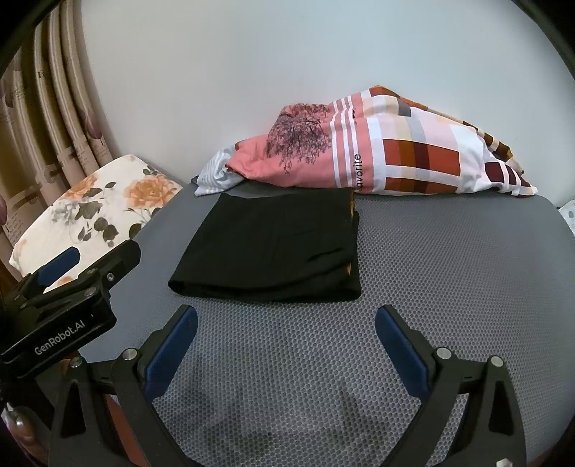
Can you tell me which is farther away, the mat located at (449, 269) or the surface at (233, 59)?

The surface at (233, 59)

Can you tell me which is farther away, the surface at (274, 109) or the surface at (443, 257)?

The surface at (274, 109)

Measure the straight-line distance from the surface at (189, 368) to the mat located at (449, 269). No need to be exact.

389 millimetres

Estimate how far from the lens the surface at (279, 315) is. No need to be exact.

276 millimetres

